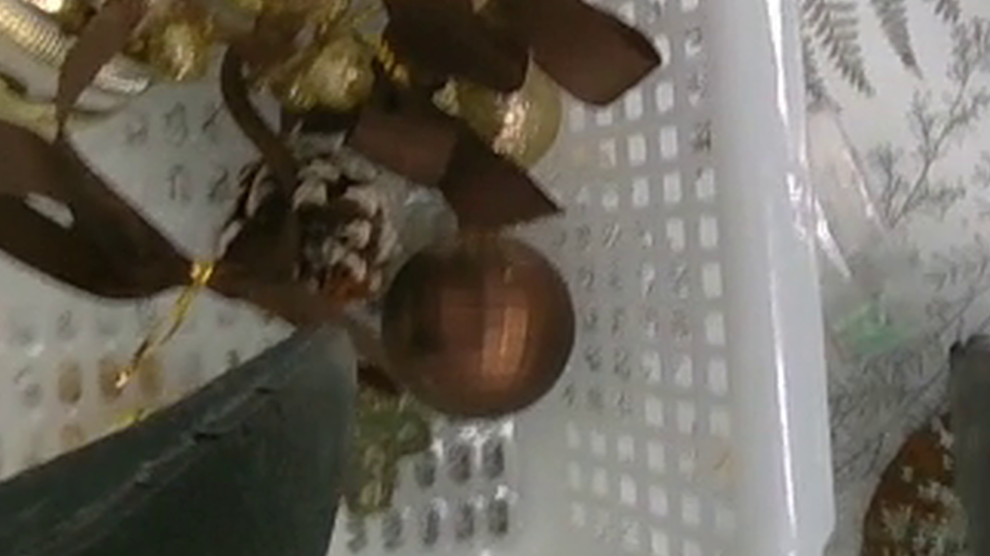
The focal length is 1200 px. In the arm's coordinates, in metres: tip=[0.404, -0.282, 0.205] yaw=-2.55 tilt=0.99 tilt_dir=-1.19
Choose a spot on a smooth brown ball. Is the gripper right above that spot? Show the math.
Smooth brown ball: at (481, 317)
Going straight down, the gripper lands at: (469, 328)
Offset right in the image ≈ 0.003 m
Offset up in the image ≈ 0.003 m
Image right, in the arm's axes = (cos(yaw), sin(yaw)) = (cos(-2.55), sin(-2.55)) = (-0.830, -0.558)
Image up, in the arm's axes = (-sin(yaw), cos(yaw)) = (0.558, -0.830)
Move = offset right × image right + offset up × image up = 0.003 × (-0.830, -0.558) + 0.003 × (0.558, -0.830) = (-0.001, -0.004) m
Goal = tip + move = (0.404, -0.282) + (-0.001, -0.004) = (0.403, -0.286) m
Length of the move = √((-0.001)² + (-0.004)²) = 0.004 m
Lined up (within 0.02 m)? 0.004 < 0.02, so yes
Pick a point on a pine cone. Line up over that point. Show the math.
Pine cone: at (352, 247)
Going straight down, the gripper lands at: (469, 328)
Offset right in the image ≈ -0.027 m
Offset up in the image ≈ 0.018 m
Image right, in the arm's axes = (cos(yaw), sin(yaw)) = (cos(-2.55), sin(-2.55)) = (-0.830, -0.558)
Image up, in the arm's axes = (-sin(yaw), cos(yaw)) = (0.558, -0.830)
Move = offset right × image right + offset up × image up = -0.027 × (-0.830, -0.558) + 0.018 × (0.558, -0.830) = (0.032, 0.000) m
Goal = tip + move = (0.404, -0.282) + (0.032, 0.000) = (0.436, -0.282) m
Length of the move = √(0.032² + 0.000²) = 0.032 m
Lined up already (within 0.02 m)? 0.032 ≥ 0.02, so no
